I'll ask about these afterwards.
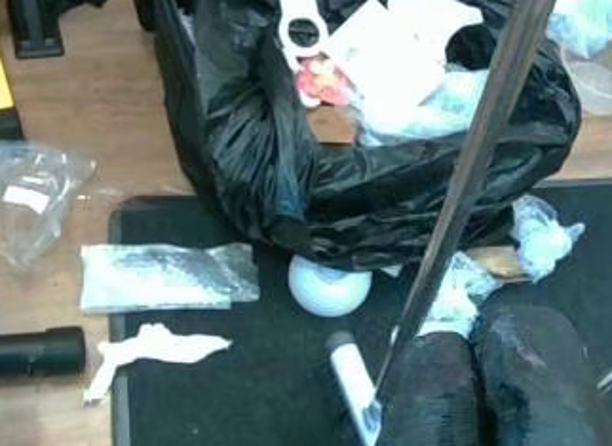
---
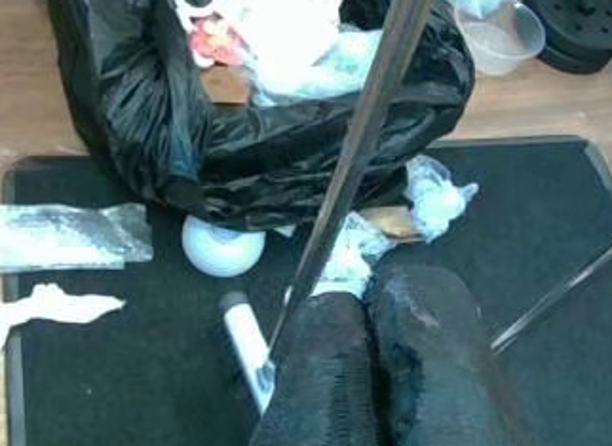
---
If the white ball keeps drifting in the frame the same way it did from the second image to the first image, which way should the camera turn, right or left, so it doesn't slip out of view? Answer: Right.
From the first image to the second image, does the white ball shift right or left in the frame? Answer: Left.
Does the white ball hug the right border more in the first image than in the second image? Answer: Yes.
